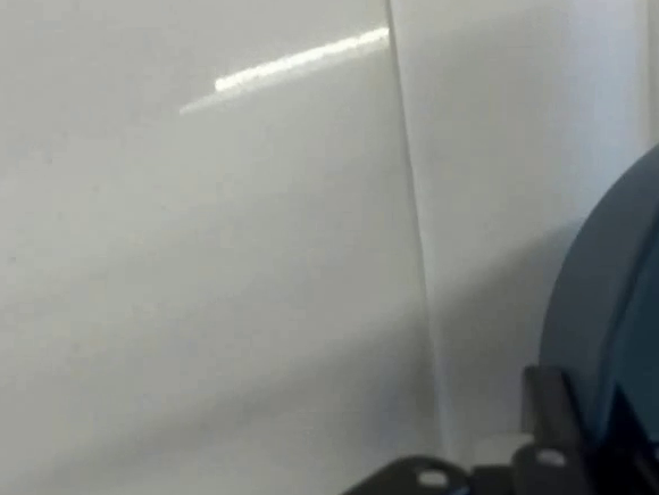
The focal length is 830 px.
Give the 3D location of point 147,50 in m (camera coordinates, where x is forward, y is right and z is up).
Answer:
(0.207, -0.042, 0.046)

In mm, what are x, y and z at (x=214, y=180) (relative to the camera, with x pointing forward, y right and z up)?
(218, -29, 17)

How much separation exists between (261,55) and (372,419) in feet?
0.351

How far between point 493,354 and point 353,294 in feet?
0.167

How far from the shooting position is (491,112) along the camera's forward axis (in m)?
0.235

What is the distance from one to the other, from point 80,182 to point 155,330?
4.1cm

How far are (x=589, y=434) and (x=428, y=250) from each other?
0.345 feet

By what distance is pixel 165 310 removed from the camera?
0.726ft

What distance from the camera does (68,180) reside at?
20.9cm

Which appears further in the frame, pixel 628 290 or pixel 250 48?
pixel 250 48

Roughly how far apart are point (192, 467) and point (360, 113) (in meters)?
0.107

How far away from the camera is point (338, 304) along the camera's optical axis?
23.5 centimetres

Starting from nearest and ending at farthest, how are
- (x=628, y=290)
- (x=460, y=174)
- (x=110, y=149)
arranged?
1. (x=628, y=290)
2. (x=110, y=149)
3. (x=460, y=174)

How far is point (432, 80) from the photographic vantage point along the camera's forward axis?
0.229 metres

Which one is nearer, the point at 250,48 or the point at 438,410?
the point at 250,48

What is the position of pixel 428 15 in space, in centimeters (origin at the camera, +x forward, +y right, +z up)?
(22.5, 2.7, 6.1)

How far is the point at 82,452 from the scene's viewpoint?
0.731 ft

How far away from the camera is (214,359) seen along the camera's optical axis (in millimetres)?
228

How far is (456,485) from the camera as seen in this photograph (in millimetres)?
116

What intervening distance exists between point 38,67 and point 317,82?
6.5 cm

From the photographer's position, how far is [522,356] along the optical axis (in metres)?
0.255

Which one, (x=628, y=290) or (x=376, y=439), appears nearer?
(x=628, y=290)

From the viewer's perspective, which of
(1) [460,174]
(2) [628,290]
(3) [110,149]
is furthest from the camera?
(1) [460,174]
